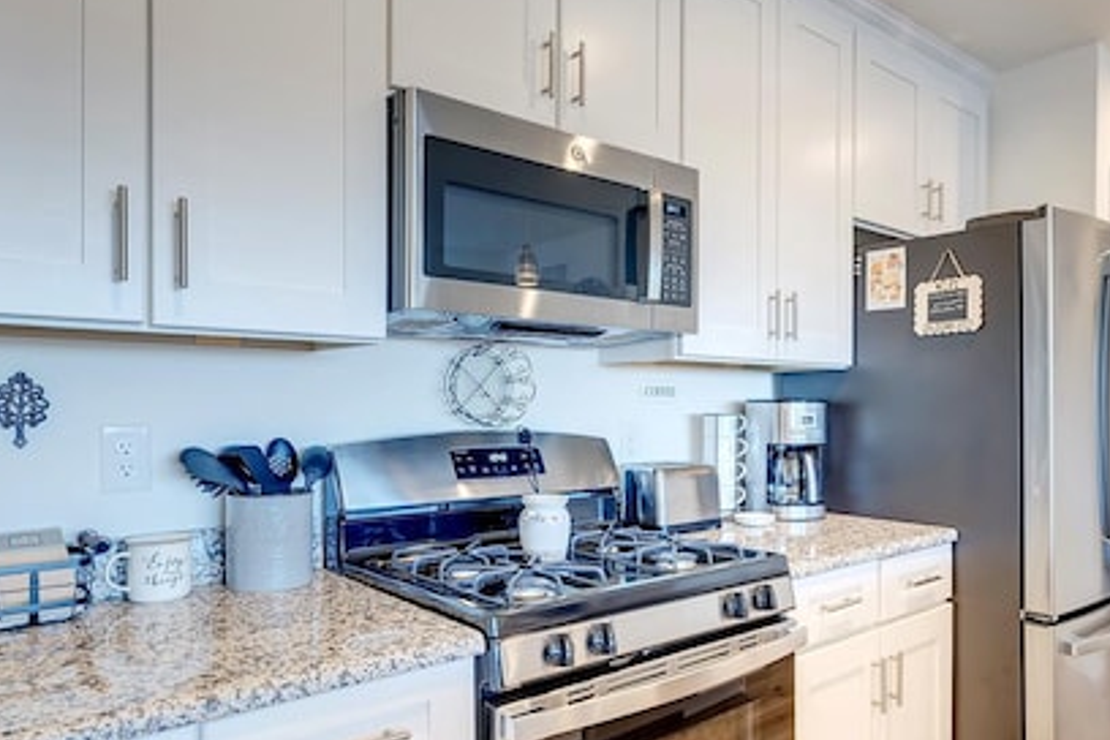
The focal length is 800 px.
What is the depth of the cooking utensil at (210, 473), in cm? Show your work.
Endpoints: (178, 460), (249, 486)
Real size ≈ 14.6 cm
Apparent size = √((249 - 178)² + (486 - 460)²) = 76 px
Depth = focal length × real size / apparent size = 800 × 14.6 / 76 = 153.7 cm
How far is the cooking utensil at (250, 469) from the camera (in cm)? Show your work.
Endpoints: (239, 445), (268, 495)
Real size ≈ 11.3 cm
Apparent size = √((268 - 239)² + (495 - 445)²) = 58 px
Depth = focal length × real size / apparent size = 800 × 11.3 / 58 = 155.9 cm
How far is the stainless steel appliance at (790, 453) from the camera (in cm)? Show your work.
Endpoints: (785, 400), (785, 520)
Real size ≈ 37.9 cm
Apparent size = 520 - 400 = 120 px
Depth = focal length × real size / apparent size = 800 × 37.9 / 120 = 252.7 cm
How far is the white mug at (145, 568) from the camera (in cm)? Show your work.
Endpoints: (107, 568), (193, 568)
Real size ≈ 15.5 cm
Apparent size = 193 - 107 = 86 px
Depth = focal length × real size / apparent size = 800 × 15.5 / 86 = 144.2 cm
